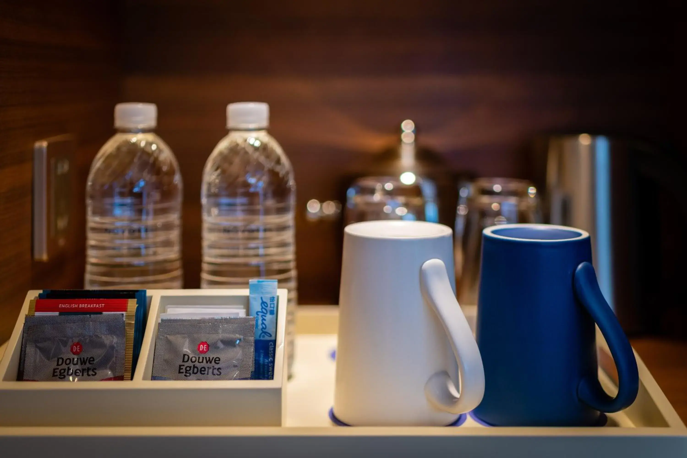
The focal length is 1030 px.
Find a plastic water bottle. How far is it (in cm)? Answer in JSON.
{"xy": [250, 209], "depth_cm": 76.2}
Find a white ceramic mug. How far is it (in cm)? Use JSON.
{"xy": [402, 329], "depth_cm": 55.9}
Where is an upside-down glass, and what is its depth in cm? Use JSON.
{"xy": [484, 215], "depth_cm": 76.2}
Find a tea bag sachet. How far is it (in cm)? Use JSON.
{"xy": [91, 310], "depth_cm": 58.0}
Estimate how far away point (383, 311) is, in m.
0.561
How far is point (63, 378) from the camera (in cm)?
56.4
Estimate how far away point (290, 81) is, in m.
0.858
